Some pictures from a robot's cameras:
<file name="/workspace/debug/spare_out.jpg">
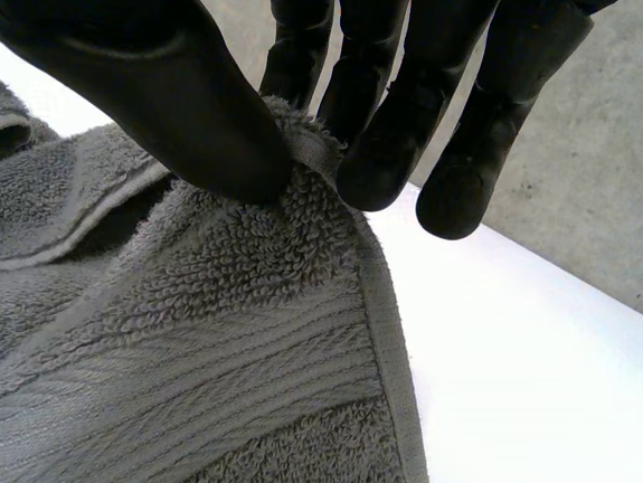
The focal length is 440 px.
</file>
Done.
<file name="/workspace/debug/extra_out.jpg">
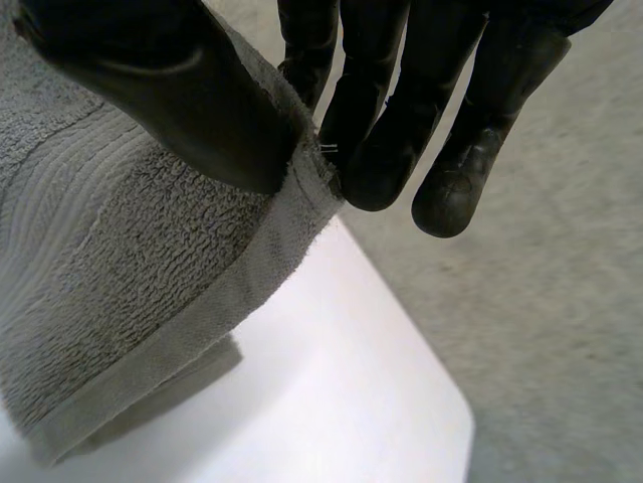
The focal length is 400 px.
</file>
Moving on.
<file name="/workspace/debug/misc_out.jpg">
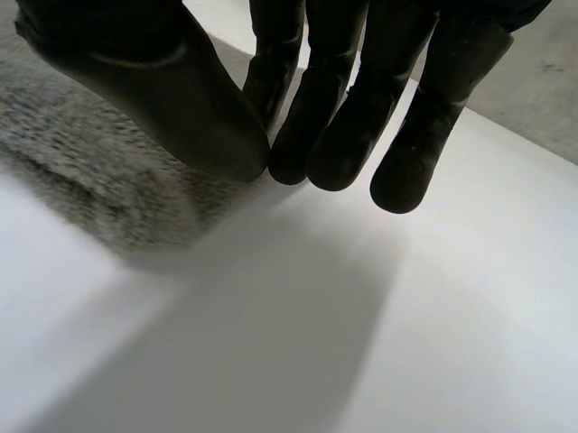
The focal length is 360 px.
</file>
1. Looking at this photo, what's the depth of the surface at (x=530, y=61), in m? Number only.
0.564
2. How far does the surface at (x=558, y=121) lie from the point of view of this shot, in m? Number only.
0.576
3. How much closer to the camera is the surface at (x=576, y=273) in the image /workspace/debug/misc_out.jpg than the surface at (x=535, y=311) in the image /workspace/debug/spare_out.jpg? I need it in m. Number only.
0.197
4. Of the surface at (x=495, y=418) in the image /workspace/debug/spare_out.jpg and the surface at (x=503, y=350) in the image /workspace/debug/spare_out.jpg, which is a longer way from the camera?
surface at (x=503, y=350) in the image /workspace/debug/spare_out.jpg
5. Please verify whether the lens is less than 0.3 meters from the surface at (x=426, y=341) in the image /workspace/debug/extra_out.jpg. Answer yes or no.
no
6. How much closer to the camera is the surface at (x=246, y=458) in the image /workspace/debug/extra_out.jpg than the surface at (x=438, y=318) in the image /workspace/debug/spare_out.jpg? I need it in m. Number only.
0.107
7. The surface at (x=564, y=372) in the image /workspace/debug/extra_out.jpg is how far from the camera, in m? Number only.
0.615
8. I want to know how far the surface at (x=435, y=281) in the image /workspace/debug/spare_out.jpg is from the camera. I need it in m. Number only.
0.464
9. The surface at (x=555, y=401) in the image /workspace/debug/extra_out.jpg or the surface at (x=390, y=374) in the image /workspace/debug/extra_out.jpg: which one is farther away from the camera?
surface at (x=555, y=401) in the image /workspace/debug/extra_out.jpg
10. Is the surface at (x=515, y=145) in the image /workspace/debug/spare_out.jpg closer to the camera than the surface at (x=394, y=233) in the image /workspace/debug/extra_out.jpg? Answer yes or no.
yes
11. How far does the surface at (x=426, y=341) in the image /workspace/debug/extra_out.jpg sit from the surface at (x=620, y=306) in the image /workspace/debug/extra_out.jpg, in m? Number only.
0.295
